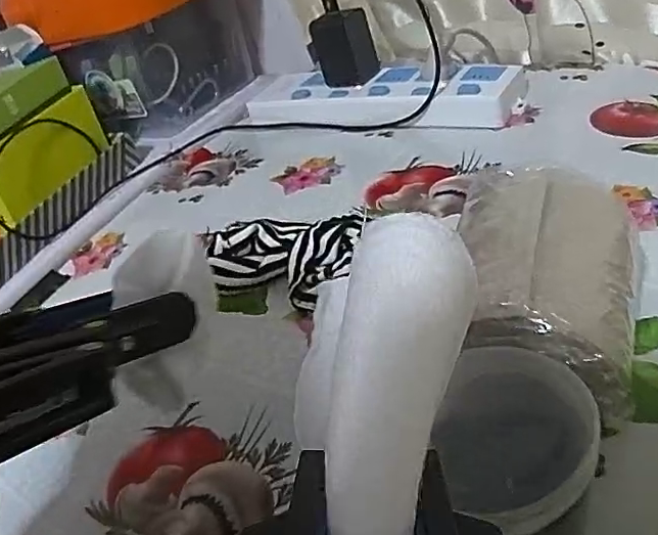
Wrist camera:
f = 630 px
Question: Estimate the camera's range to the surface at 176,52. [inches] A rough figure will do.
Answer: 26 inches.

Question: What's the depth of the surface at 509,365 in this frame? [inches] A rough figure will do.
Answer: 8 inches.

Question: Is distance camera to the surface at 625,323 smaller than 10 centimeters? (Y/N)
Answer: N.

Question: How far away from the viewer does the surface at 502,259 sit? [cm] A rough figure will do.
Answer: 24 centimeters.

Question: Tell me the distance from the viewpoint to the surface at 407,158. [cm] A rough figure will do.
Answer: 47 centimeters.

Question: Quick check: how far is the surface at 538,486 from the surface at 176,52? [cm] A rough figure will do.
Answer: 62 centimeters.

